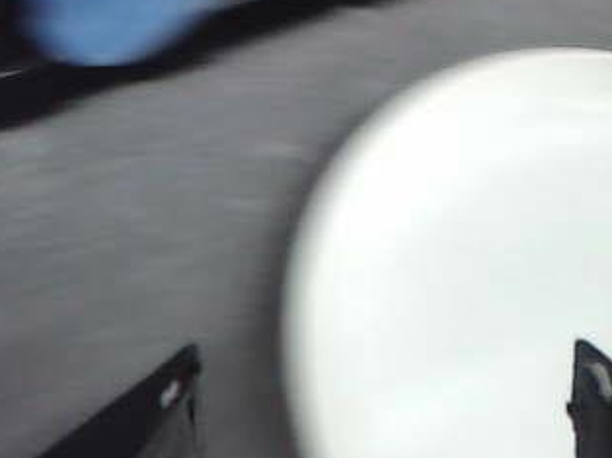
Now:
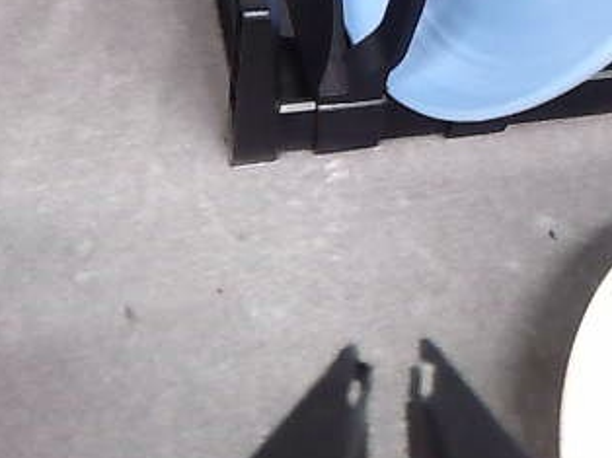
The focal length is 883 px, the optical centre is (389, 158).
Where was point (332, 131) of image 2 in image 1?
[5, 103]
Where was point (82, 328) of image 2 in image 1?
out of view
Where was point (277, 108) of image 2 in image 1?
out of view
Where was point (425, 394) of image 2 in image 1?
on the gripper
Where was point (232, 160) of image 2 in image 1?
out of view
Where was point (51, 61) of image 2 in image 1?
out of view
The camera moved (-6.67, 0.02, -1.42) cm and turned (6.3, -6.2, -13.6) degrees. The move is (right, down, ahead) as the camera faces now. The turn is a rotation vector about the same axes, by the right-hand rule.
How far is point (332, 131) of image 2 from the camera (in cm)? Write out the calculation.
Match in image 1: (5, 103)
Lens distortion: small
Corrected for the turn = (5, 103) rotated by (-6.3, 6.2, 13.6) degrees = (126, 126)
Shift in x = 126 − 332 = -206 px
Pixels from centre = 126 − 389 = -263 px
Depth = (focal length × move right − pixels from centre × move ahead) / shift = (883 × (-6.67) − (-263) × (-1.42)) / (-206) = (-5889.61 − 373.46) / (-206) = -6263.07 / (-206) = 30.4 cm
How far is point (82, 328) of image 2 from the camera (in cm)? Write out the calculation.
Match in image 1: out of view, so can't triangulate
Depth by eye ≈ 27.1 cm
